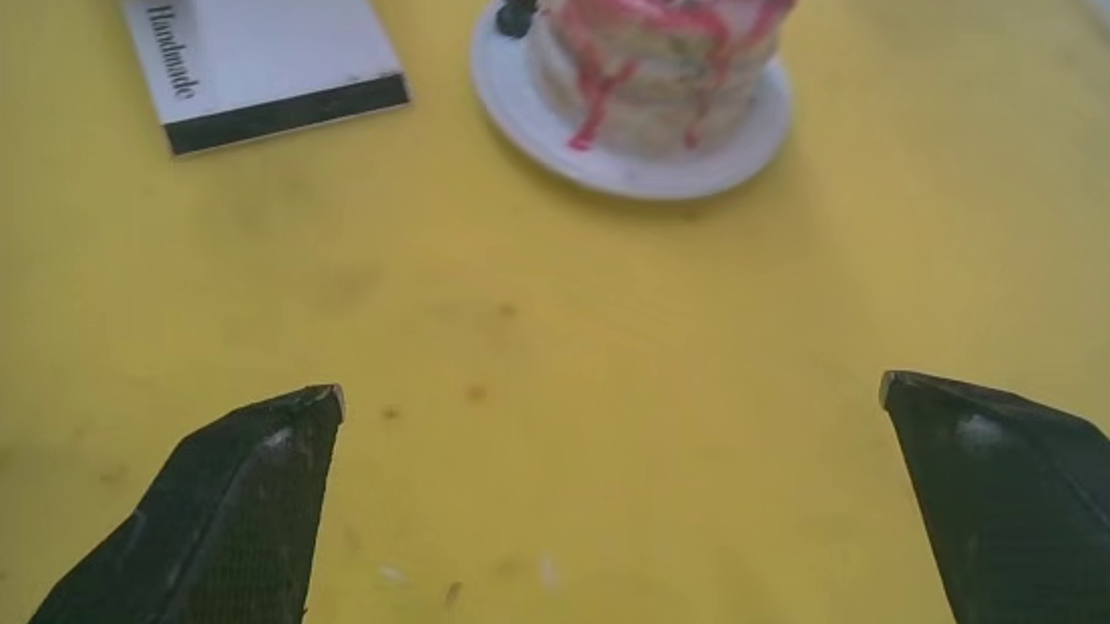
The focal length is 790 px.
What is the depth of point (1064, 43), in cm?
38.2
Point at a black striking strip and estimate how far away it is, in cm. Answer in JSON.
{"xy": [258, 121], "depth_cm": 25.9}
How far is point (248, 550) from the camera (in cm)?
7.2
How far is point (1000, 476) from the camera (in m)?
0.08
